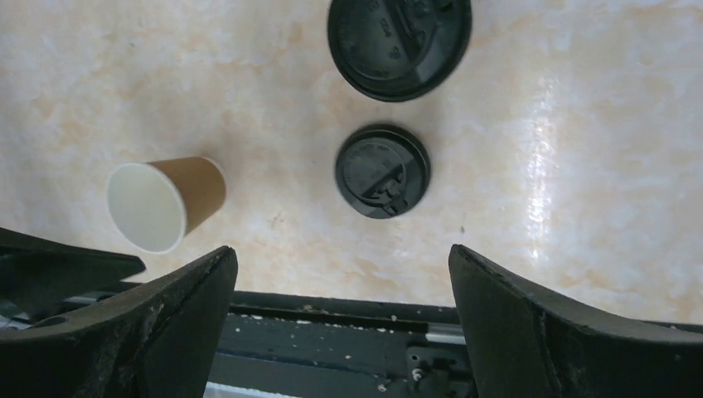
deeper object, the point at x=111, y=357 vs the point at x=223, y=105: the point at x=223, y=105
the point at x=317, y=337 z-depth: 42.7 centimetres
est. distance the point at x=292, y=163 to the point at x=545, y=300: 30.8 centimetres
dist the point at x=317, y=337 to the point at x=223, y=105: 28.3 centimetres
the point at x=545, y=300 range from camera: 8.8 centimetres
sensor-to-point at x=475, y=46 distance: 29.0 centimetres
the point at x=59, y=190 z distance from camera: 47.8 centimetres
the point at x=292, y=163 camera depth: 36.9 centimetres
